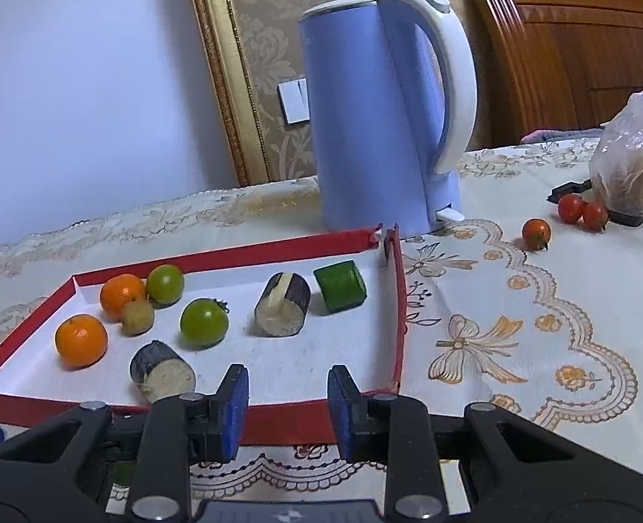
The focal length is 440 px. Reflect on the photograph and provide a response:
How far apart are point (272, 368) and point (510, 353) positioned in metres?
0.150

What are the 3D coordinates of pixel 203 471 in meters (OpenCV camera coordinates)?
(-0.061, 0.110, 0.212)

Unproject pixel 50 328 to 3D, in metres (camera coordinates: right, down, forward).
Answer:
(-0.254, 0.063, 0.364)

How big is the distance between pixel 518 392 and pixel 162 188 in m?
0.960

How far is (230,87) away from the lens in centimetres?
85.8

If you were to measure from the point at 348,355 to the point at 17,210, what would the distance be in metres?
1.059

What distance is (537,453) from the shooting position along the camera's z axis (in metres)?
0.070

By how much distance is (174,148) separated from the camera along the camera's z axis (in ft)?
3.229

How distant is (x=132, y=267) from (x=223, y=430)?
34.9 centimetres

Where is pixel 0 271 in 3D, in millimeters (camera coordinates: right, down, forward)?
(-511, 14, 585)

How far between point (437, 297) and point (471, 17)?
0.923 metres

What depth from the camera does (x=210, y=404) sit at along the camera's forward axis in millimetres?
100

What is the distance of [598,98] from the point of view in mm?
964

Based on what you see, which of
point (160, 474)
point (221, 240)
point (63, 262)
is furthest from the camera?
point (63, 262)

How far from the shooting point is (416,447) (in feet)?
0.249

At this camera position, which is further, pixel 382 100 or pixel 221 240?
pixel 221 240

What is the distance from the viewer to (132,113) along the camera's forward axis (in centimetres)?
93.5

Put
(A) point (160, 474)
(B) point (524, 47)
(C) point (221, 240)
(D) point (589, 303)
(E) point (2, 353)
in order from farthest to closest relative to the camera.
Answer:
1. (B) point (524, 47)
2. (C) point (221, 240)
3. (E) point (2, 353)
4. (D) point (589, 303)
5. (A) point (160, 474)

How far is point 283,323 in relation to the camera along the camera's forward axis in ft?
0.993

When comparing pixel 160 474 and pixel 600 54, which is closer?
pixel 160 474

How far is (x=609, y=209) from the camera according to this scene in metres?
0.371

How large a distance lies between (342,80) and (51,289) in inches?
16.25
